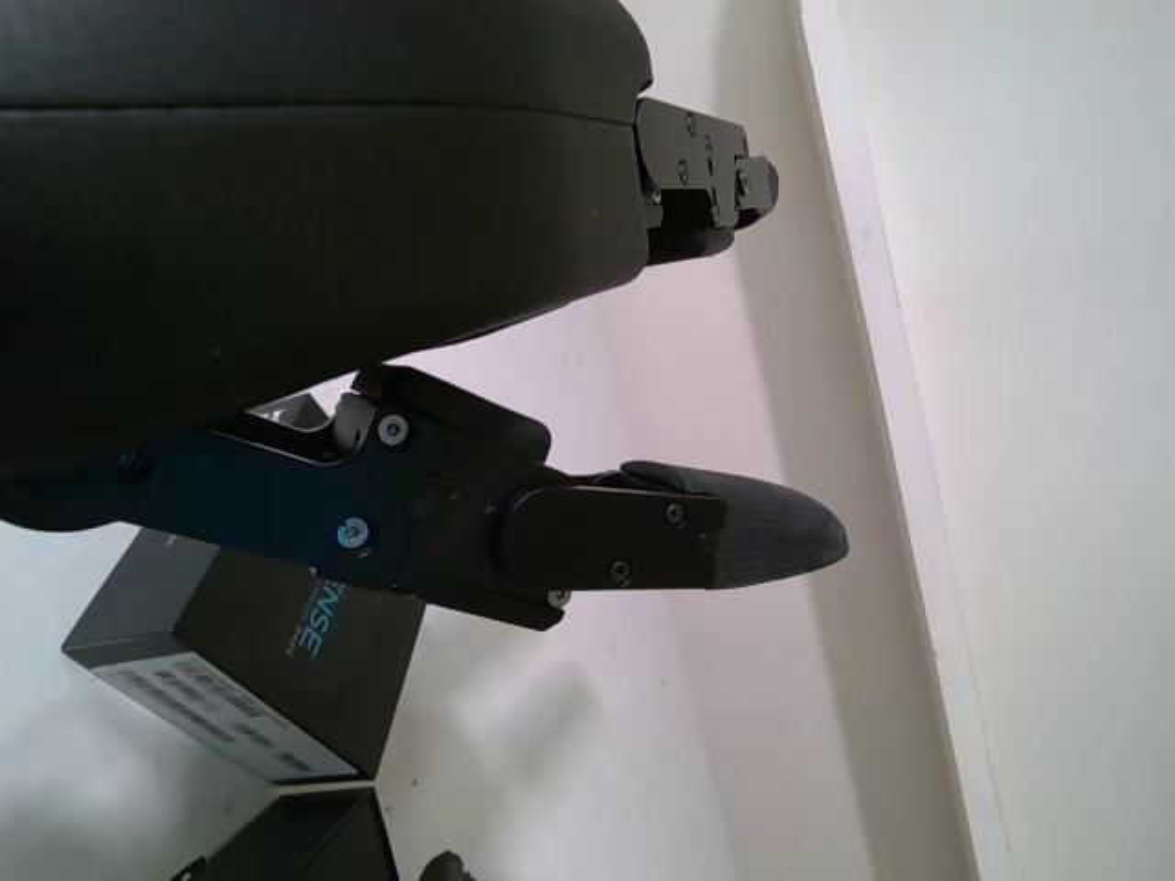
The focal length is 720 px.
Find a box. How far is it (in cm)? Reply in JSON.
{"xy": [276, 661], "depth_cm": 17.9}
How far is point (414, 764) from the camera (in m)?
0.283
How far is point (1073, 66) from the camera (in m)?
0.428
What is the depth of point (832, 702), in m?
0.557
